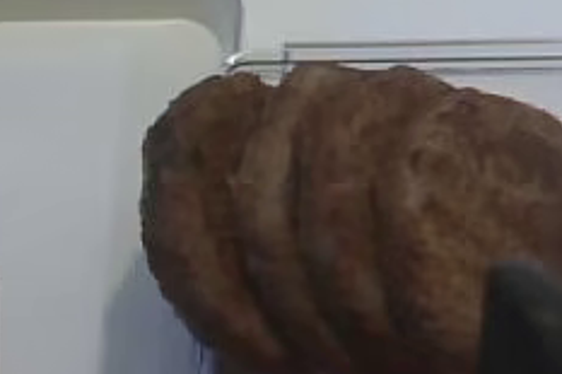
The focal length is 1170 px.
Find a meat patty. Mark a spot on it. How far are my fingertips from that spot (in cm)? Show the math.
Where the fingertips would meet: pixel (236, 350), depth: about 12.2 cm
Meat patty: pixel (194, 145), depth: about 32.1 cm
Ahead = object depth - fingertip depth = 32.1 - 12.2 = 19.9 cm
Right of the fingertips: about -1.2 cm
Down from the fingertips: about -1.5 cm
Distance = sqrt(ahead^2 + right^2 + down^2) = sqrt(19.9^2 + (-1.2)^2 + (-1.5)^2) = 20.0 cm
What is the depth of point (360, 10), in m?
0.436
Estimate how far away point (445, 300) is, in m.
0.308
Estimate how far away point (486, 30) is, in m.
0.425
